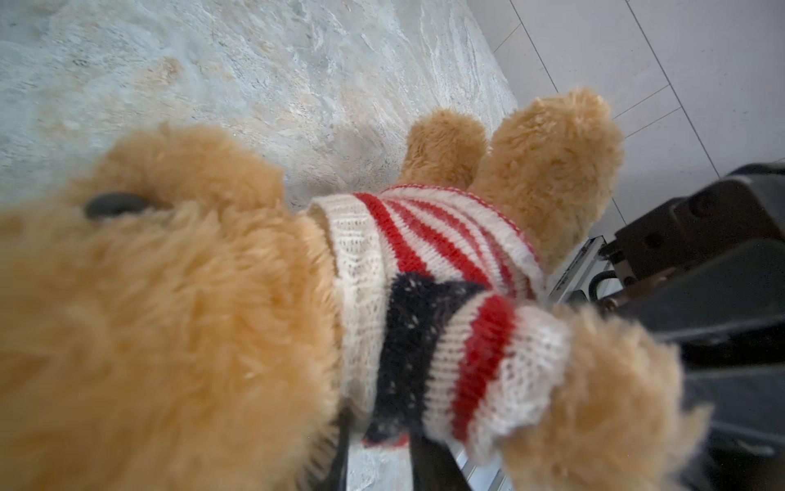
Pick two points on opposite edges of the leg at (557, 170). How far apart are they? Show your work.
Real span ~ 6.3 cm
Opposite edges: (505, 120), (601, 212)
Span in pixels = sqrt((601 - 505)**2 + (212 - 120)**2) = 133 px
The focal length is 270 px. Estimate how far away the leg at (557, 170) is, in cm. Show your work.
Distance = focal length * real span / span in pixels = 270 * 6.3 / 133 = 12.8 cm
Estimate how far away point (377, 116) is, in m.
0.29
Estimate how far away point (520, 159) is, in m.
0.13
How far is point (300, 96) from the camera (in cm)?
24.1
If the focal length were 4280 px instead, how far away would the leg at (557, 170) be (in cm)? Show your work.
Distance = focal length * real span / span in pixels = 4280 * 6.3 / 133 = 202.7 cm
